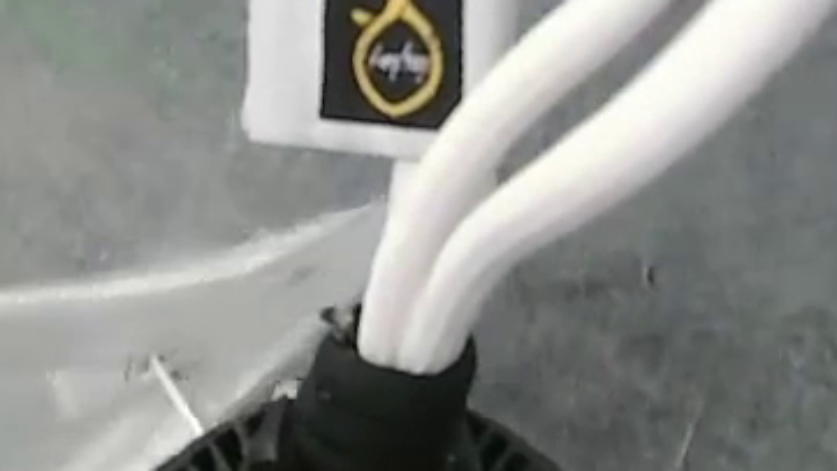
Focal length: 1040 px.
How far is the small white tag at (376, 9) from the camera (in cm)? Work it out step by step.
Physical size ≈ 2.8 cm
Endpoints: (251, 3), (512, 17)
Apparent size = √((512 − 251)² + (17 − 3)²) = 261 px
Depth = focal length × physical size / apparent size = 1040 × 2.8 / 261 = 11.2 cm
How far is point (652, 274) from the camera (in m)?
0.37
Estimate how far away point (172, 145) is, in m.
0.45
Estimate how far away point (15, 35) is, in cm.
50.0
